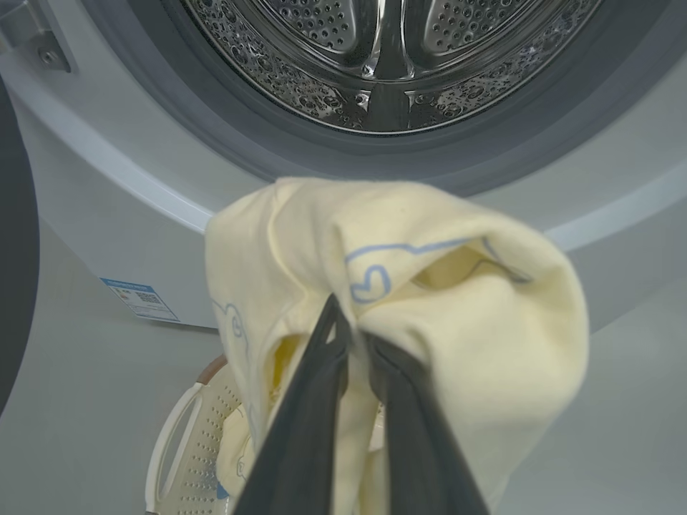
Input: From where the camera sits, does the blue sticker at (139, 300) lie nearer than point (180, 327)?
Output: Yes
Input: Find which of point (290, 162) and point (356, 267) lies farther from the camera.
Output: point (290, 162)
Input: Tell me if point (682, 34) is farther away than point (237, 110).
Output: No
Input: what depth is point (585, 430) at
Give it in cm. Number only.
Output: 46.9
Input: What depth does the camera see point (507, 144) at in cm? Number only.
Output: 22.6
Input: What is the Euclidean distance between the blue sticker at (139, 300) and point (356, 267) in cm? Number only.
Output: 43.8
